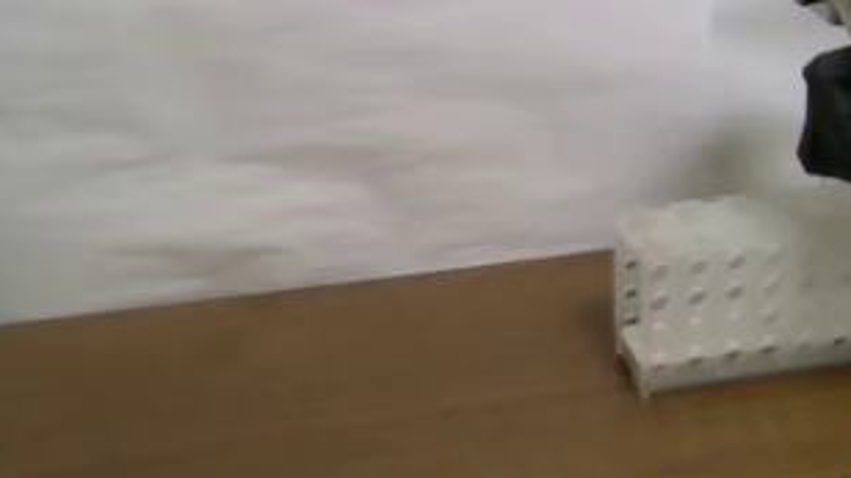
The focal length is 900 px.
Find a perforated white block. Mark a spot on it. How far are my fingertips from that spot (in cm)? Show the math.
Where the fingertips would meet: at (419, 455), depth ≈ 9.6 cm
Perforated white block: at (777, 283), depth ≈ 50.8 cm
Forward = object depth - fingertip depth = 50.8 - 9.6 = 41.2 cm
Right of the fingertips ≈ 20.5 cm
Down from the fingertips ≈ 5.5 cm
Total distance = √(forward² + right² + down²) = √(41.2² + 20.5² + 5.5²) = 46.3 cm
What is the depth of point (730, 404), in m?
0.506
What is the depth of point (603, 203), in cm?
67.6
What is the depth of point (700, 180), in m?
0.681
